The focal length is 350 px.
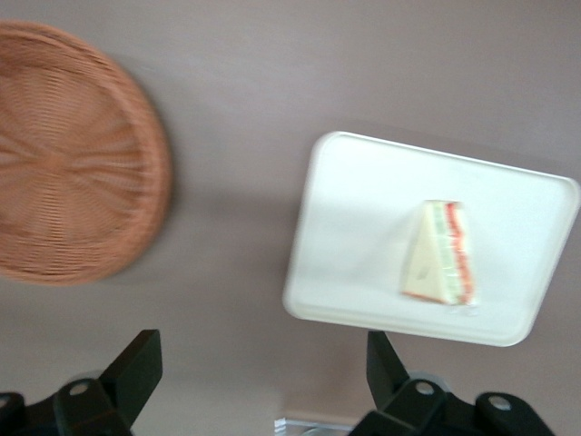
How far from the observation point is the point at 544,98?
0.459 meters

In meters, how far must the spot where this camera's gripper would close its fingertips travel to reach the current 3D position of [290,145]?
0.332

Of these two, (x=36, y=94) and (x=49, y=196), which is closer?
(x=36, y=94)

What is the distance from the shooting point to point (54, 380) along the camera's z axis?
1.725ft

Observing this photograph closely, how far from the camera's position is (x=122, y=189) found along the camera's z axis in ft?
1.459

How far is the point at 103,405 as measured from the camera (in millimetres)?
96

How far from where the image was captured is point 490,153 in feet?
1.553

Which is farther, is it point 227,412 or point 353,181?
point 227,412

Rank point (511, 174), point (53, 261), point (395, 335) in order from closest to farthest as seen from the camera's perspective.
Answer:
1. point (53, 261)
2. point (511, 174)
3. point (395, 335)

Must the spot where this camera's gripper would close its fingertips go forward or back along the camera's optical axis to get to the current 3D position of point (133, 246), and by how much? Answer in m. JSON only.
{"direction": "forward", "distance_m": 0.258}

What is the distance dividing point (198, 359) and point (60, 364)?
203mm

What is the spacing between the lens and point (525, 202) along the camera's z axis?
0.492m

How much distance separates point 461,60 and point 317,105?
7.51 inches

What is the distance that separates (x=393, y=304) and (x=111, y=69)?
1.537ft

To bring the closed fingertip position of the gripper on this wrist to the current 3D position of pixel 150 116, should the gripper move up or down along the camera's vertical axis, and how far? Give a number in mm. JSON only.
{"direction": "up", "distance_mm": 170}

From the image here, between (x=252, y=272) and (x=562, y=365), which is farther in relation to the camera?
(x=562, y=365)

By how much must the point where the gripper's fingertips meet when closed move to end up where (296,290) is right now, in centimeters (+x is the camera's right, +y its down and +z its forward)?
(1.7, 4.5, 34.4)

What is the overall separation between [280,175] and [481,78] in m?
0.286

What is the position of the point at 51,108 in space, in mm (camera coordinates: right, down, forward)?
(-289, -137, 419)

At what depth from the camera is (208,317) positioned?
0.514 m

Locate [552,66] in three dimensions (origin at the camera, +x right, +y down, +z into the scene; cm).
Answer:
(33.2, -20.0, 44.9)

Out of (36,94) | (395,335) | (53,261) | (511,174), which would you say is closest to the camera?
(36,94)

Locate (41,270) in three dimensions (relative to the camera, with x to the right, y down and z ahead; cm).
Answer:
(-31.1, 5.9, 43.3)

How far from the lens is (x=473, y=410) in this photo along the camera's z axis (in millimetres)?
100

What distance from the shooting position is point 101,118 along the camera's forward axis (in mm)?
422

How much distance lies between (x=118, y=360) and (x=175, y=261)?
0.382 m

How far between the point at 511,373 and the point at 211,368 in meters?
0.478
